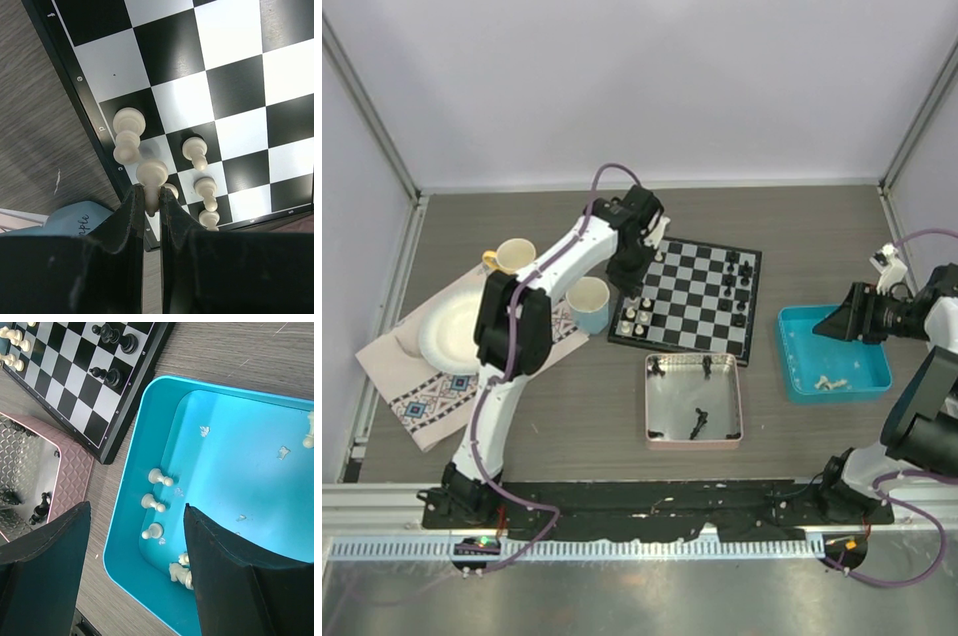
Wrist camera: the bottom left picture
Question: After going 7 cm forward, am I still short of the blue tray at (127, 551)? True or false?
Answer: false

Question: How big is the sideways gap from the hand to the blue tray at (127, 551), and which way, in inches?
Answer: Best guess: 0.4 in to the left.

